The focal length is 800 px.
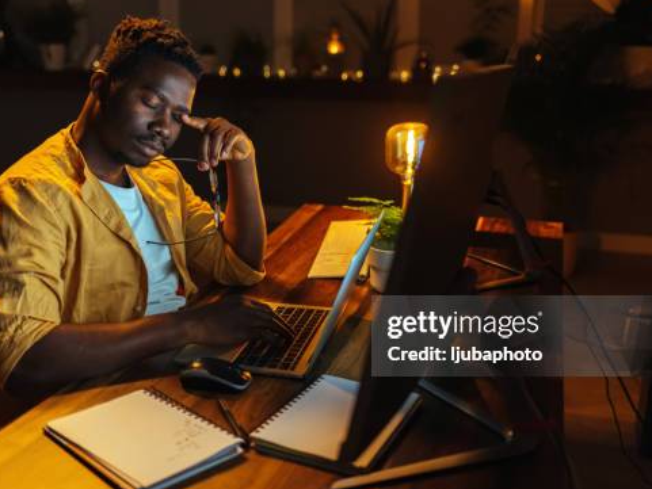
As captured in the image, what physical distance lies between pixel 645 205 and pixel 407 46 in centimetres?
155

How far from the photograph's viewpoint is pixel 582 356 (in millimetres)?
3010

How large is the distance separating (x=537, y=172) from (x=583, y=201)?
0.44 metres

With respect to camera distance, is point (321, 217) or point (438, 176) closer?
point (438, 176)

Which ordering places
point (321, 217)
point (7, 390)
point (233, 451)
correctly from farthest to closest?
point (321, 217) > point (7, 390) > point (233, 451)

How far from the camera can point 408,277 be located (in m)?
0.78

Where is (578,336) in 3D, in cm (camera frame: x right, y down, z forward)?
(97, 35, 312)

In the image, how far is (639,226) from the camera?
4.32 m

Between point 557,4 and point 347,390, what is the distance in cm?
364

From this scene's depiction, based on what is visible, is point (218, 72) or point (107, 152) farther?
point (218, 72)

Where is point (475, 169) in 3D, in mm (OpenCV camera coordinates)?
(187, -94, 1014)

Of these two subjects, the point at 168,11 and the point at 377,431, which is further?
the point at 168,11

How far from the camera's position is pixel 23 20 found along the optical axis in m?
5.06

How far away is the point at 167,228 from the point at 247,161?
0.73ft

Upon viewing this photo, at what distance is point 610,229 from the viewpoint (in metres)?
4.37

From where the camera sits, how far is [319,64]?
184 inches

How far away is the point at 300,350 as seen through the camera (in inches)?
51.7

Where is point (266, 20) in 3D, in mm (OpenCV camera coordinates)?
(-355, -1330, 4751)

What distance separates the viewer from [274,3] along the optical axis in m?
4.71

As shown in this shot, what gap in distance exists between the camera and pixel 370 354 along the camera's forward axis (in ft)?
2.55

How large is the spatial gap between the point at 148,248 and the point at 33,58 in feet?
13.5

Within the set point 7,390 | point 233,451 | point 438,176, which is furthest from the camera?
point 7,390

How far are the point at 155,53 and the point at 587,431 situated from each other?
69.4 inches
